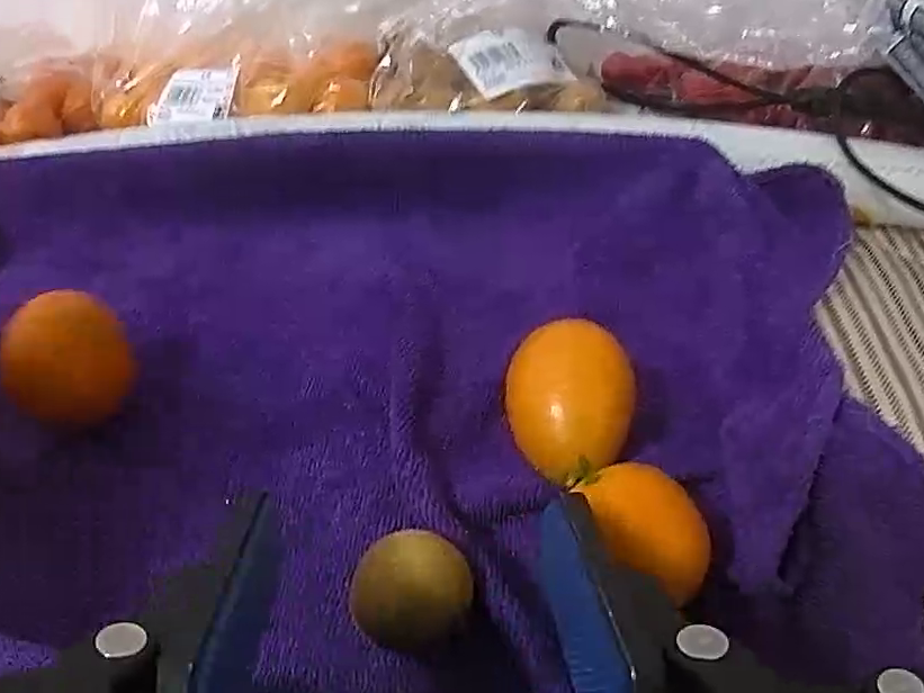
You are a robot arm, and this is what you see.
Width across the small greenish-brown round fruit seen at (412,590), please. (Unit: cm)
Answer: 2.5
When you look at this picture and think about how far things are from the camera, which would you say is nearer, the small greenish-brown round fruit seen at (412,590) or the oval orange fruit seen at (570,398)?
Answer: small greenish-brown round fruit
